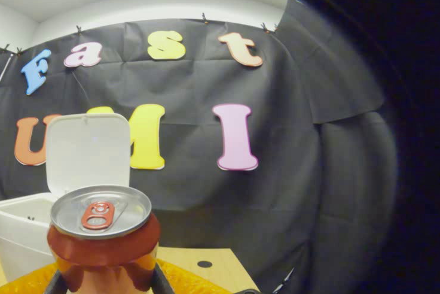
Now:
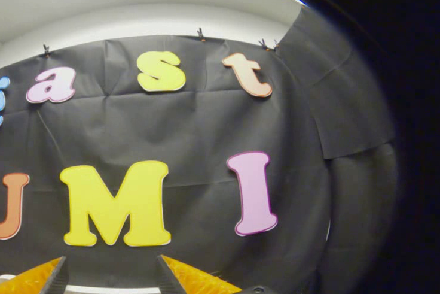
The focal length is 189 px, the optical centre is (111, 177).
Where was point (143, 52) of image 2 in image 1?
[153, 32]
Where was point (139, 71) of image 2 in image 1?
[149, 45]
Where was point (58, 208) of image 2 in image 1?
hidden
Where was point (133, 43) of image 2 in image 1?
[147, 25]
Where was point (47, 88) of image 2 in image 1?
[80, 56]
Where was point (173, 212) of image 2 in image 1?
[167, 143]
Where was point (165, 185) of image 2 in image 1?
[162, 122]
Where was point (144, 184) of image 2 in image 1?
[146, 120]
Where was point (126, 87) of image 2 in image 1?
[139, 56]
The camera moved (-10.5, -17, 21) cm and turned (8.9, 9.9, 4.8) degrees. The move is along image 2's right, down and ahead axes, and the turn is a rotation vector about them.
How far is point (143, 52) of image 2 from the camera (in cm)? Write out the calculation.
In image 1: (153, 32)
Lens distortion: too large to triangulate
Depth ≈ 64.2 cm
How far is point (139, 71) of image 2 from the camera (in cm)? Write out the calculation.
In image 1: (149, 45)
Lens distortion: too large to triangulate
Depth ≈ 63.3 cm
